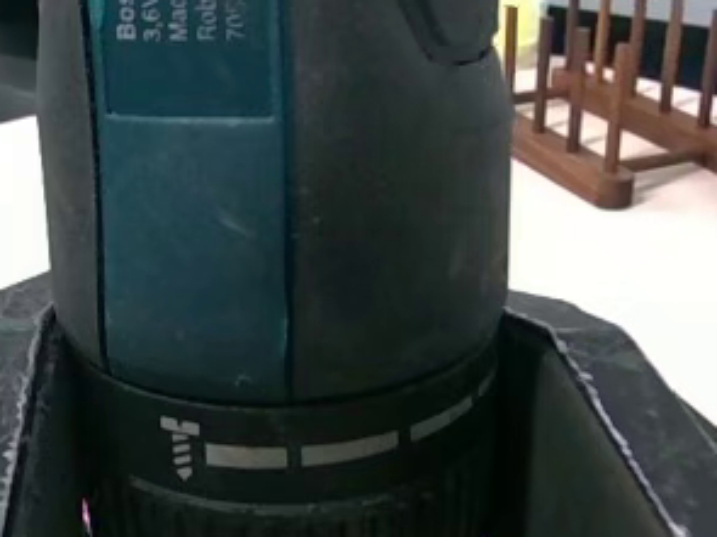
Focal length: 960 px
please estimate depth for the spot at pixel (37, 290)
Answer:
about 3.3 inches
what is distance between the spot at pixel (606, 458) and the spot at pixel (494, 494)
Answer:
about 1.0 inches
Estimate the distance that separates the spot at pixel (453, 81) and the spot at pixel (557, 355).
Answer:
about 0.9 inches
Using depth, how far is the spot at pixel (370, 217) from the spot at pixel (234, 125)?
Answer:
about 0.4 inches
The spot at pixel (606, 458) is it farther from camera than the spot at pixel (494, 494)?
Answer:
no
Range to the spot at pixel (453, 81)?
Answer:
about 2.6 inches
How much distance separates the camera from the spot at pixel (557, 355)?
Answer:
about 3.1 inches
